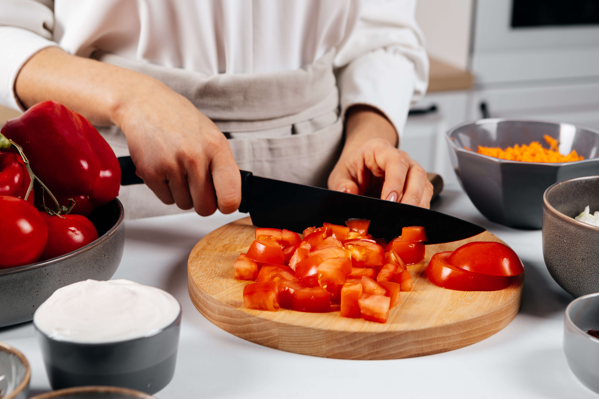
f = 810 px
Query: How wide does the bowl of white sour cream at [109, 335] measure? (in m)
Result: 0.092 metres
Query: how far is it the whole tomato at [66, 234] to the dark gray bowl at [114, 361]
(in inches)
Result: 5.5 inches
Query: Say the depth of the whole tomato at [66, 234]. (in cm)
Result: 62.0 centimetres
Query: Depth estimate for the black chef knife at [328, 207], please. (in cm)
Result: 78.4 centimetres
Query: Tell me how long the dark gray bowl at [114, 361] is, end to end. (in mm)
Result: 85 millimetres
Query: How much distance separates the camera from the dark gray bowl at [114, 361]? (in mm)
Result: 520 millimetres
